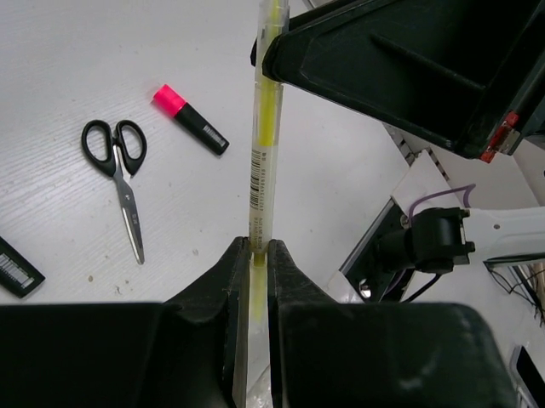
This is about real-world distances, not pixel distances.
Going straight from the spot at [404, 210] to the spot at [134, 53] covers 51.3cm.
The spot at [404, 73] appears at a camera distance of 11.8cm.
The straight-line distance between the spot at [404, 73] and the spot at [378, 157] is 53.5cm.
The range from the camera to the spot at [404, 210] is 63.1cm.
Comparing the spot at [378, 157] with the spot at [218, 126], the nearer to the camera is the spot at [218, 126].
Of the spot at [495, 249] and the spot at [27, 184], the shallower in depth is the spot at [27, 184].
Relative to the camera, the spot at [134, 53] sits at a depth of 40.0cm.
